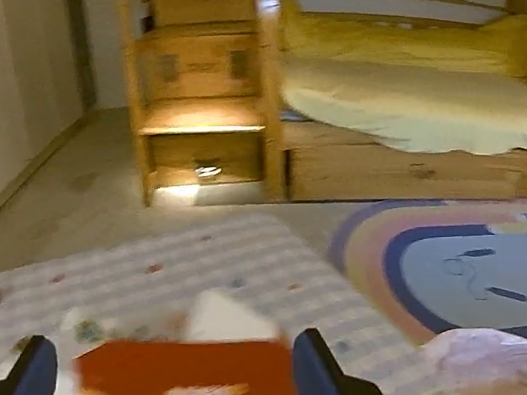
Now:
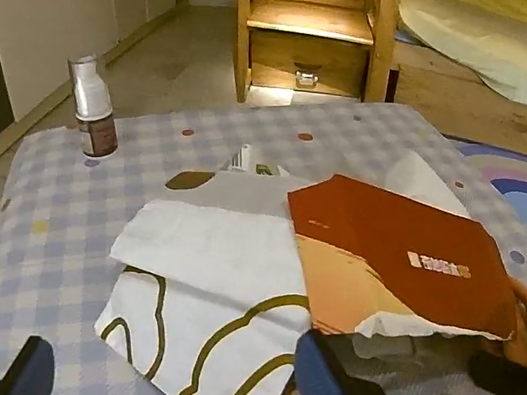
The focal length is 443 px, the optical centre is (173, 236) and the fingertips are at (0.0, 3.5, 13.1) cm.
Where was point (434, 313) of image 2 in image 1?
out of view
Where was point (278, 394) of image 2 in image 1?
out of view
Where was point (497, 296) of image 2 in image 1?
out of view
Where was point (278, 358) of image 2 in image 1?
out of view
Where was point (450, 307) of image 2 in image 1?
out of view
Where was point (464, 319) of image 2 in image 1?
out of view
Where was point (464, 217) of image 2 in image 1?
[249, 340]
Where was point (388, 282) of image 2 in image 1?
out of view
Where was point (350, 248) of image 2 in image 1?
[116, 394]
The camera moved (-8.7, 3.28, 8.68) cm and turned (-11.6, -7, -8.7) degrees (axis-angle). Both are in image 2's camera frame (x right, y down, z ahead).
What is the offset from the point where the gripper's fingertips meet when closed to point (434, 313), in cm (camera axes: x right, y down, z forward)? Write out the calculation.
Same point in image 1: out of view, so can't triangulate
Depth by eye ≈ 16.2 cm
Right of the camera ≈ 11.0 cm
Down from the camera ≈ 3.2 cm
Offset = (right, down, depth) - fingertips = (11.0, 3.2, 16.2) - (0.0, 3.5, 13.1) = (11.0, -0.3, 3.1) cm
Would closing now pinch that exact spot? no
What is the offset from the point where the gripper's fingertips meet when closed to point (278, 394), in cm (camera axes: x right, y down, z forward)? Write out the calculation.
Same point in image 1: out of view, so can't triangulate
Depth by eye ≈ 17.1 cm
Right of the camera ≈ 4.3 cm
Down from the camera ≈ 6.5 cm
Offset = (right, down, depth) - fingertips = (4.3, 6.5, 17.1) - (0.0, 3.5, 13.1) = (4.3, 3.0, 4.0) cm
Would closing now pinch that exact spot? no
